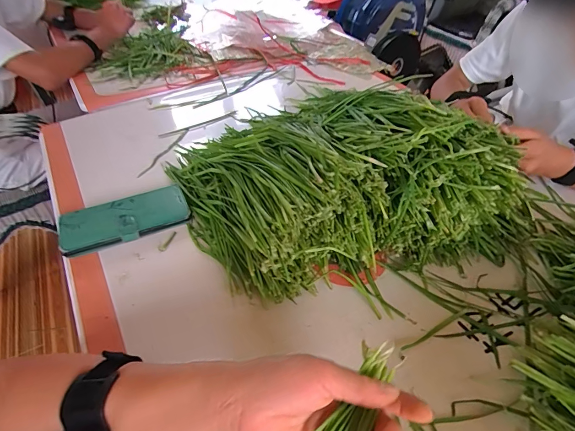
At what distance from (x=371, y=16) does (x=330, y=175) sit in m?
1.549

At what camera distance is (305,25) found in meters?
1.053

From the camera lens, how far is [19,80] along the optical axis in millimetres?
1136

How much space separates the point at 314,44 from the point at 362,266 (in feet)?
2.599

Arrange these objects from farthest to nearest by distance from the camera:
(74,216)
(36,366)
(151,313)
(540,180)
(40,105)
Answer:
1. (40,105)
2. (540,180)
3. (74,216)
4. (151,313)
5. (36,366)

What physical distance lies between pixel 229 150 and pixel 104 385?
30.2cm

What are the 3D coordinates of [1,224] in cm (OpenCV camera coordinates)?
(-82.6, 2.6, 96.6)

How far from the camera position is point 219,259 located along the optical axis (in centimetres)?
41.8

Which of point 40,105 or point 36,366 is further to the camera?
point 40,105

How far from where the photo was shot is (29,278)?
1195mm

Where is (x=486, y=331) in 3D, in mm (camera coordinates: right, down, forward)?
(214, 125, 360)

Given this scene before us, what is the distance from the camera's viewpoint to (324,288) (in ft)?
1.303

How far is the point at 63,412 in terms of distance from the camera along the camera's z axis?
0.246 meters

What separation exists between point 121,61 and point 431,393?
0.895 meters

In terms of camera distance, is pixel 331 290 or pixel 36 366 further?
pixel 331 290

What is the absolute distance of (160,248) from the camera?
431mm

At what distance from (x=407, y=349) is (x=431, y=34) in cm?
248.5

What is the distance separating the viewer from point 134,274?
410mm

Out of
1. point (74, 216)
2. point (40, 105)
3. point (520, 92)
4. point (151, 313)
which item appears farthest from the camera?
point (40, 105)

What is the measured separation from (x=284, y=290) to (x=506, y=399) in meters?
0.234

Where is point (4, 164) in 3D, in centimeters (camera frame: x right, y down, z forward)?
(-78.5, -14.3, 92.8)

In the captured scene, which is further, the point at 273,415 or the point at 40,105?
the point at 40,105

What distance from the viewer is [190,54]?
34.93 inches
